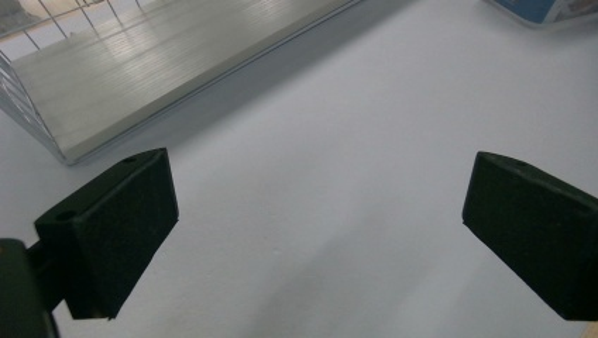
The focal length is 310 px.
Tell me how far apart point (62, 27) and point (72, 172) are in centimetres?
21.7

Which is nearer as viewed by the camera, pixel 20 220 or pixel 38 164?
pixel 20 220

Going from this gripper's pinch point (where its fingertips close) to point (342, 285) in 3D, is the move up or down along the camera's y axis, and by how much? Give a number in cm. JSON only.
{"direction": "down", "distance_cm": 5.6}

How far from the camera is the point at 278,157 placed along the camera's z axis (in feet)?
0.673

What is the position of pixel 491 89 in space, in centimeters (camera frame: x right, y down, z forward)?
(14.6, -6.1, 23.1)

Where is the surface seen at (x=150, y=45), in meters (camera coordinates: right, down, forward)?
(-0.133, -0.110, 0.271)

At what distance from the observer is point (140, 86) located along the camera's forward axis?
236 mm

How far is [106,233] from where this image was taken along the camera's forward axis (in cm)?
6.5

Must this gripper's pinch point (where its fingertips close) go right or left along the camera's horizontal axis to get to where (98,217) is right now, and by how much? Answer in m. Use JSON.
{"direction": "left", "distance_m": 0.051}

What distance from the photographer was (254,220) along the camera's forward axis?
178 mm

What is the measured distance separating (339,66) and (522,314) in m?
0.206

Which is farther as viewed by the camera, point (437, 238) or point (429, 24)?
point (429, 24)

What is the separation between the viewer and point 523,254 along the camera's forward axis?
0.246 ft

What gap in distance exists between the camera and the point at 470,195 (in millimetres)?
91

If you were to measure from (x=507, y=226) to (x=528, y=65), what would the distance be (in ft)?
0.762

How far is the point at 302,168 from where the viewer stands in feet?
0.650

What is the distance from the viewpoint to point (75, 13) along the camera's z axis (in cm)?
34.7

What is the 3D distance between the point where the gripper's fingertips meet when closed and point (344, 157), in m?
0.093

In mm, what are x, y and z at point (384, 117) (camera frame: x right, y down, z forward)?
(61, -37, 221)

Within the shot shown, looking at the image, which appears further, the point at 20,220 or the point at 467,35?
the point at 467,35

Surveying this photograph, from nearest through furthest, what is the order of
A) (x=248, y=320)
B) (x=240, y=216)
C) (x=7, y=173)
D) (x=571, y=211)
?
1. (x=571, y=211)
2. (x=248, y=320)
3. (x=240, y=216)
4. (x=7, y=173)

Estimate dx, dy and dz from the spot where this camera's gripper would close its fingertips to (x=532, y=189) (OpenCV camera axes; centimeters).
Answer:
(4.5, 0.3, -4.0)

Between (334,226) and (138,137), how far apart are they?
0.514 ft

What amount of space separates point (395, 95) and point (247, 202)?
13.9cm

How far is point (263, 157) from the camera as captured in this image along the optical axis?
0.206m

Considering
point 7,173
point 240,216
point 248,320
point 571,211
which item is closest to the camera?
point 571,211

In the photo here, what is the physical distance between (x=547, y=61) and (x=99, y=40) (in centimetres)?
39.1
